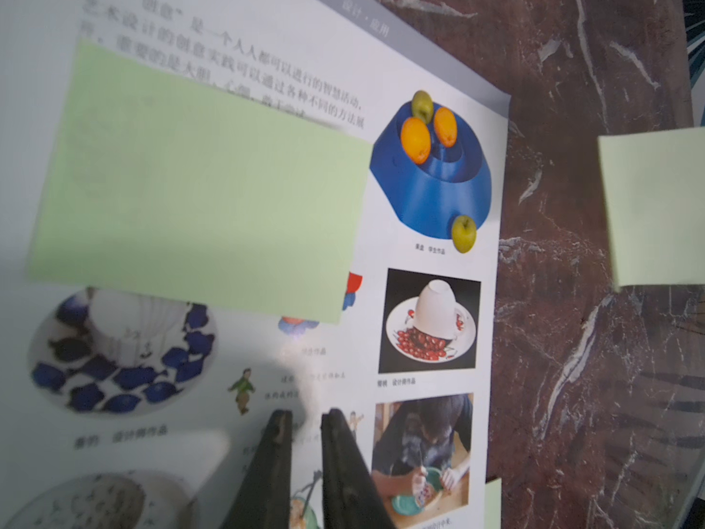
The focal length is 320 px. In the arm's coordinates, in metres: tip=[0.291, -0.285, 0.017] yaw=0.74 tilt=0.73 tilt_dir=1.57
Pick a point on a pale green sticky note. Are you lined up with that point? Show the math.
Pale green sticky note: at (205, 193)
Where the gripper would land if it went straight down: (295, 413)
Gap right in the image ≈ -0.029 m
Gap up in the image ≈ 0.062 m
Image right, in the arm's axes = (cos(yaw), sin(yaw)) = (cos(0.74), sin(0.74)) = (0.738, 0.674)
Image up, in the arm's axes = (-sin(yaw), cos(yaw)) = (-0.674, 0.738)
Move = gap right · image right + gap up · image up = -0.029 · (0.738, 0.674) + 0.062 · (-0.674, 0.738) = (-0.063, 0.026) m
Goal = tip + move = (0.291, -0.285) + (-0.063, 0.026) = (0.228, -0.259) m
Length of the move = √((-0.063)² + 0.026²) = 0.068 m
Lined up (within 0.02 m)? 0.068 ≥ 0.02, so no
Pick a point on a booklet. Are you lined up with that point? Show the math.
Booklet: at (108, 397)
Where the gripper would land if it went straight down: (295, 413)
Gap right in the image ≈ -0.050 m
Gap up in the image ≈ 0.016 m
Image right, in the arm's axes = (cos(yaw), sin(yaw)) = (cos(0.74), sin(0.74)) = (0.738, 0.674)
Image up, in the arm's axes = (-sin(yaw), cos(yaw)) = (-0.674, 0.738)
Move = gap right · image right + gap up · image up = -0.050 · (0.738, 0.674) + 0.016 · (-0.674, 0.738) = (-0.048, -0.022) m
Goal = tip + move = (0.291, -0.285) + (-0.048, -0.022) = (0.243, -0.307) m
Length of the move = √((-0.048)² + (-0.022)²) = 0.053 m
Lined up (within 0.02 m)? 0.053 ≥ 0.02, so no
